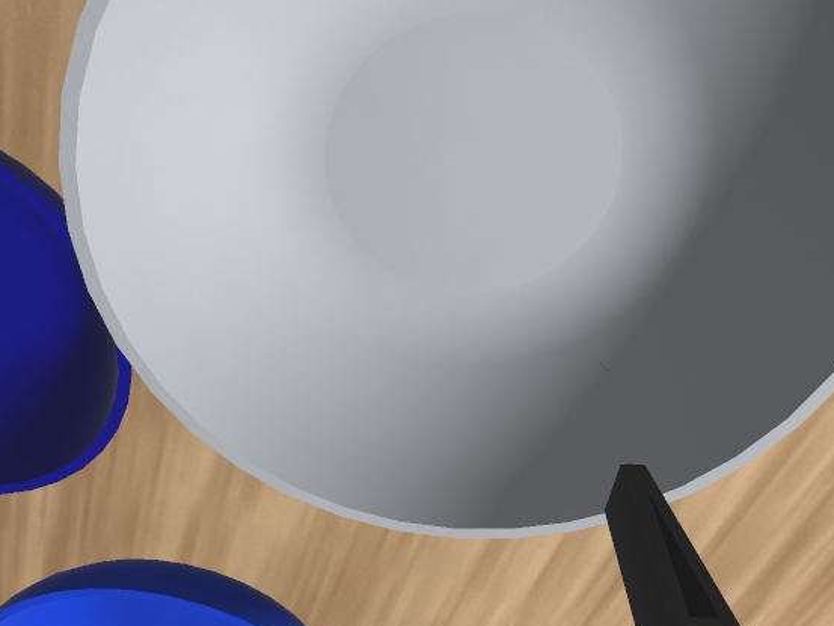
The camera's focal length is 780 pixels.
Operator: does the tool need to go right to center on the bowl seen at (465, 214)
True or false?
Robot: true
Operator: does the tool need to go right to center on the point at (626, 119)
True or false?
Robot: true
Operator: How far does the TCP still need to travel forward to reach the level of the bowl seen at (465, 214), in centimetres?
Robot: 6.6 cm
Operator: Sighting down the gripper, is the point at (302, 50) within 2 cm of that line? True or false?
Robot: false
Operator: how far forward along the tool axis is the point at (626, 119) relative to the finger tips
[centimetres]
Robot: 6.6 cm
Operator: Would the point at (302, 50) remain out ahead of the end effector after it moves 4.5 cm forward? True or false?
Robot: true
